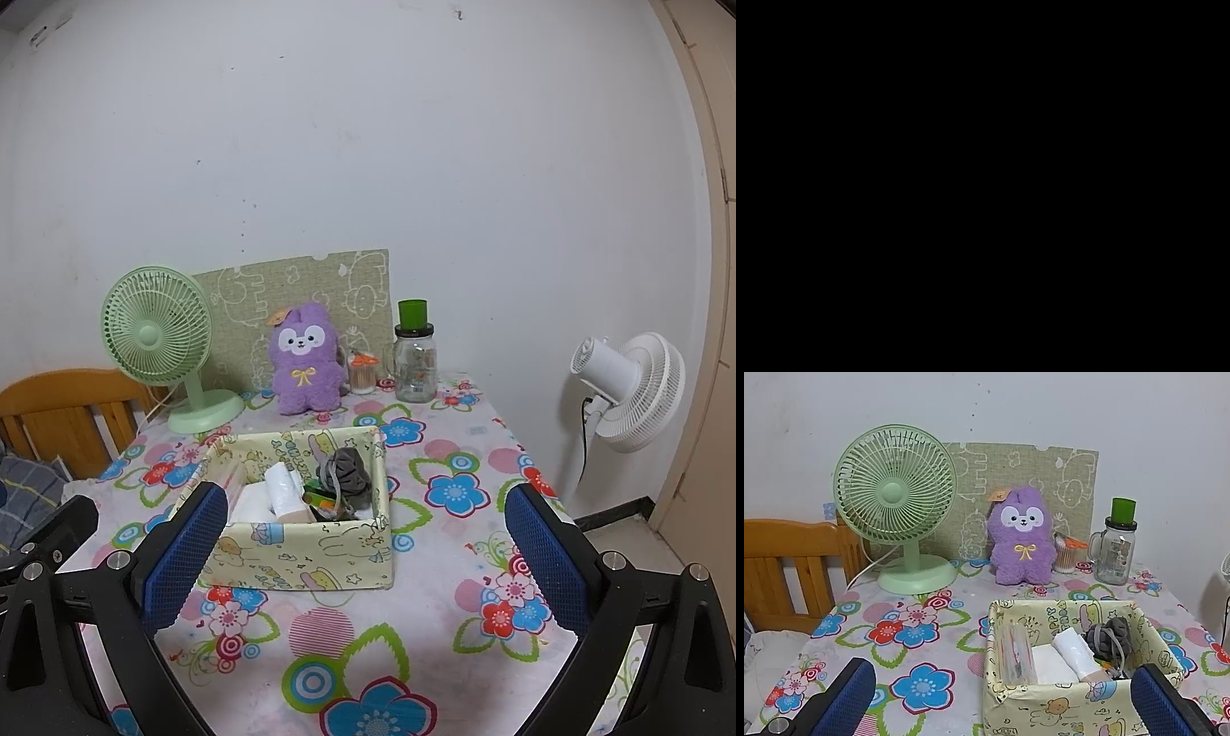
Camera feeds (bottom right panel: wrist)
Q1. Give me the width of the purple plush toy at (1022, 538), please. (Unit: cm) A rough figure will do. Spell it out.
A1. Thirteen centimetres

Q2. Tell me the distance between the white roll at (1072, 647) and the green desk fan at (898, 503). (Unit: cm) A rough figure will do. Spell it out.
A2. Thirty-five centimetres

